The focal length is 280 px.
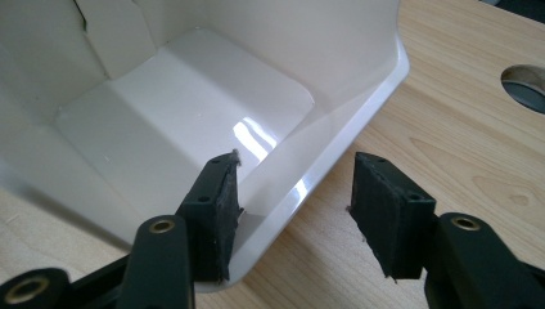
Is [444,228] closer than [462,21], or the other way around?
[444,228]

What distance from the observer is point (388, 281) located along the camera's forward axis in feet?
0.424

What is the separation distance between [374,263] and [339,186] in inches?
1.66

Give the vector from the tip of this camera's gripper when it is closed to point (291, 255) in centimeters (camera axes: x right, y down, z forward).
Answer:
(0.0, 4.2, 2.2)

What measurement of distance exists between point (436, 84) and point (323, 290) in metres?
0.162

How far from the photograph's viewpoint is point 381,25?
13.3 cm

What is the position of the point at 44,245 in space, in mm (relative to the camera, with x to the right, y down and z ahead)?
(-111, 45, 136)

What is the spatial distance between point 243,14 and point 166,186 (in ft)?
0.414

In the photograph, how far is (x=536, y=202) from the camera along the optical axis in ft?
0.496

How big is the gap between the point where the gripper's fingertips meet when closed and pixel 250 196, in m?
0.031

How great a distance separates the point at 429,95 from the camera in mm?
192

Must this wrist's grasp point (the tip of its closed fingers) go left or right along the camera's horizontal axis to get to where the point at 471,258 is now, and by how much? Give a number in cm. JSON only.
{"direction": "right", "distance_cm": 3.1}

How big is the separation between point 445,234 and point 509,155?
150 millimetres

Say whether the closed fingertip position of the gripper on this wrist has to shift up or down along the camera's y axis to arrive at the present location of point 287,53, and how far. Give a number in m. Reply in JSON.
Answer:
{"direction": "up", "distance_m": 0.074}

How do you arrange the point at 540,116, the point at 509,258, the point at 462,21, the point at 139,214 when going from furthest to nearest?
the point at 462,21 > the point at 540,116 > the point at 139,214 > the point at 509,258

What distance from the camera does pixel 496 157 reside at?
0.166 meters

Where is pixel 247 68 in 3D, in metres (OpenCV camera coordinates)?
(-0.018, -0.061, 0.201)

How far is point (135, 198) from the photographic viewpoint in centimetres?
14.4

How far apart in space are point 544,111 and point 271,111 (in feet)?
0.613

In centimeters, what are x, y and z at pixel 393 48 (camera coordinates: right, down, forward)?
(5.3, -4.6, 12.2)

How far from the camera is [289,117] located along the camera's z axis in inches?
7.06

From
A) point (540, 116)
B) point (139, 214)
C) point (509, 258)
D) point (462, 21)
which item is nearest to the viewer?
point (509, 258)

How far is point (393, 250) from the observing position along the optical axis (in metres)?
0.073

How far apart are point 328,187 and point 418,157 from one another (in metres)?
0.059

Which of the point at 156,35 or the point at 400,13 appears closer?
the point at 156,35

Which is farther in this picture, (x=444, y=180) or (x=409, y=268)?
(x=444, y=180)

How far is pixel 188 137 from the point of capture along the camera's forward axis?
17.0 centimetres
